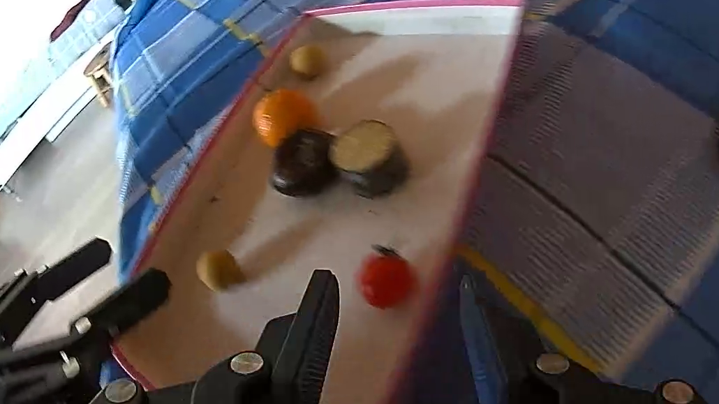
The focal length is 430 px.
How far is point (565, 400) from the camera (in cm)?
6.1
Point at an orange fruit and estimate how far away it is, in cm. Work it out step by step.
Location: (281, 112)
Opposite edges: (254, 128), (310, 101)
Size in the image = √((310 − 254)² + (128 − 101)²) = 62 px
True size ≈ 4.1 cm
Depth = focal length × true size ÷ size in the image = 430 × 4.1 ÷ 62 = 28.4 cm
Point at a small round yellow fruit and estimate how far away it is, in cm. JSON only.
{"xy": [308, 58], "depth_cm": 31.3}
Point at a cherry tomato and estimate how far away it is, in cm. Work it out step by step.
Location: (386, 279)
Opposite edges: (367, 301), (402, 256)
Size in the image = √((402 − 367)² + (301 − 256)²) = 57 px
True size ≈ 2.6 cm
Depth = focal length × true size ÷ size in the image = 430 × 2.6 ÷ 57 = 19.6 cm
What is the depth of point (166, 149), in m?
0.339
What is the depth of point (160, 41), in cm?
54.6
